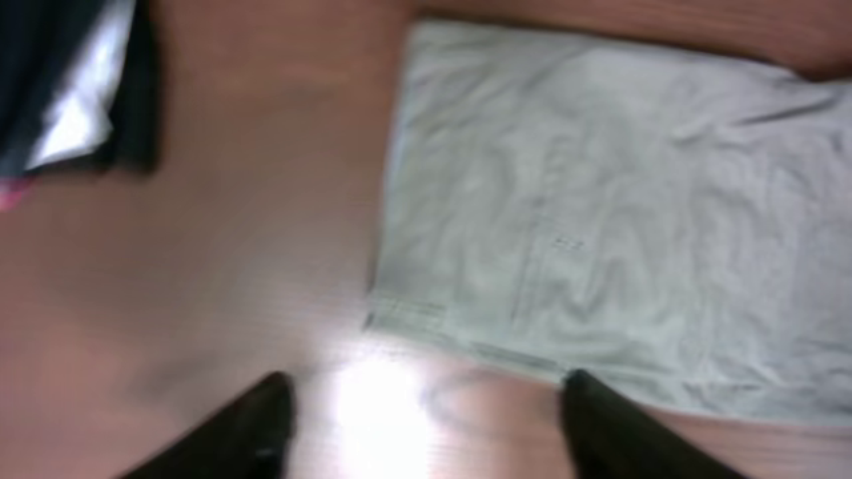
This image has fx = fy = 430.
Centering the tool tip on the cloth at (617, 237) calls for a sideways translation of 13.6 cm to the right.
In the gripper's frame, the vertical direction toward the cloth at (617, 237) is down.
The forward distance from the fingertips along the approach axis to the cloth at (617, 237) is 21.2 cm.
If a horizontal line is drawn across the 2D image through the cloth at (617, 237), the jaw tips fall below it.
